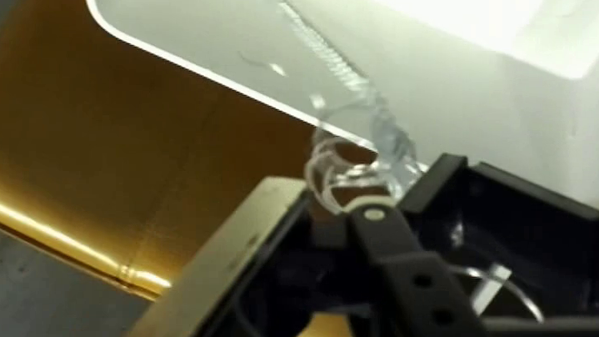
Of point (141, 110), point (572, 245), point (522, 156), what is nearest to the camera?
point (572, 245)

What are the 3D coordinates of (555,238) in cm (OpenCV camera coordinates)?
(5.7, 1.6, 13.4)

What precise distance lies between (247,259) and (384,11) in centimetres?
42.6

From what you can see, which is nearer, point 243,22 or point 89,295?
point 243,22

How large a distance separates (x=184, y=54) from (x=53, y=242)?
15.8 centimetres

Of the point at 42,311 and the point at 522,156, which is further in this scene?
the point at 42,311

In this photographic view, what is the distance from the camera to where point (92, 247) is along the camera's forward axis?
1.457 ft

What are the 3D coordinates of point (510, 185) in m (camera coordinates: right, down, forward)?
(0.049, 0.004, 0.140)

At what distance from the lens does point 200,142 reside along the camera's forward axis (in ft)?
1.586

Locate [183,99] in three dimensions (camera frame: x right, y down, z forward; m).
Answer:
(-0.092, -0.055, 0.496)

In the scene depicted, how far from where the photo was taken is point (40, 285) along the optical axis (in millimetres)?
523

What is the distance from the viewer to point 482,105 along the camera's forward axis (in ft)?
1.516

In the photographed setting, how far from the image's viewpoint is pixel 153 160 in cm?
47.1

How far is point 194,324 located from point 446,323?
0.124ft

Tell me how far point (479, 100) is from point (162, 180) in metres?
0.248

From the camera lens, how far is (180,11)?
0.462 meters

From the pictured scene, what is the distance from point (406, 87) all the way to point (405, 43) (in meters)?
0.048

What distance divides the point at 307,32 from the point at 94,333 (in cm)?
29.2

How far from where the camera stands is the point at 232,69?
1.447ft

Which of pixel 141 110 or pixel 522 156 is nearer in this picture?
pixel 522 156

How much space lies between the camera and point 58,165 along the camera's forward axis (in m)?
0.455

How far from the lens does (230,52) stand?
450 millimetres

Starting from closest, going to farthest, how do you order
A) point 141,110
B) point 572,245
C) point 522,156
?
1. point 572,245
2. point 522,156
3. point 141,110
